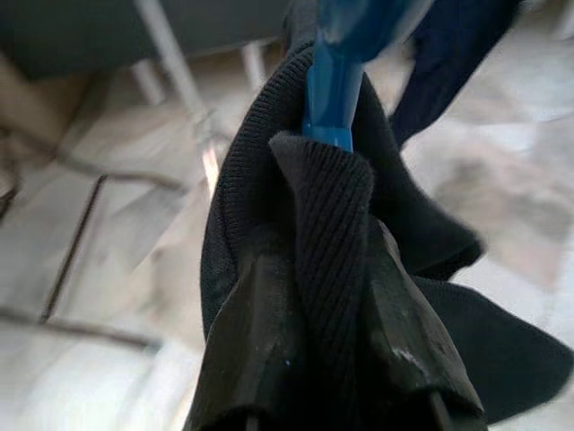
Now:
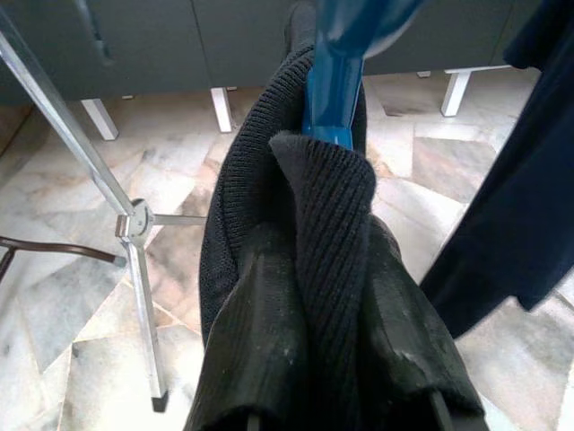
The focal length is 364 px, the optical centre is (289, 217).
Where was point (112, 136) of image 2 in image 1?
[159, 101]
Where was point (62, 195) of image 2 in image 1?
[127, 147]
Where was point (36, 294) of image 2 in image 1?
[118, 219]
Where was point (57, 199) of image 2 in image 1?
[124, 151]
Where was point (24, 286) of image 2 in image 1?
[109, 214]
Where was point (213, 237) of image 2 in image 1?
on the gripper
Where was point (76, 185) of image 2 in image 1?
[137, 139]
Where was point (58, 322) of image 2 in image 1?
[138, 238]
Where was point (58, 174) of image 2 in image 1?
[121, 132]
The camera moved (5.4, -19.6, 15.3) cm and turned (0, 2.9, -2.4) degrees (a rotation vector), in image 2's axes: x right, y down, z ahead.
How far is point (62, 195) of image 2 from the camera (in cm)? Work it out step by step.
Match in image 1: (127, 147)
Lens distortion: small
Corrected for the turn = (127, 147) rotated by (0, -2.9, 2.4) degrees = (108, 138)
Disparity in y = 138 - 195 = -57 px
Pixels from centre = 138 - 217 = -79 px
Depth = (focal length × move down - pixels from centre × move ahead) / disparity = (364 × (-19.6) - (-79) × 15.3) / (-57) = (-7134.4 - (-1208.7)) / (-57) = -5925.7 / (-57) = 104.0 cm
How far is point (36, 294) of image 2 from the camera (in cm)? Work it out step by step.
Match in image 1: (118, 219)
Lens distortion: small
Corrected for the turn = (118, 219) rotated by (0, -2.9, 2.4) degrees = (95, 211)
Disparity in y = 211 - 294 = -83 px
Pixels from centre = 211 - 217 = -6 px
Depth = (focal length × move down - pixels from centre × move ahead) / disparity = (364 × (-19.6) - (-6) × 15.3) / (-83) = (-7134.4 - (-91.8)) / (-83) = -7042.6 / (-83) = 84.9 cm
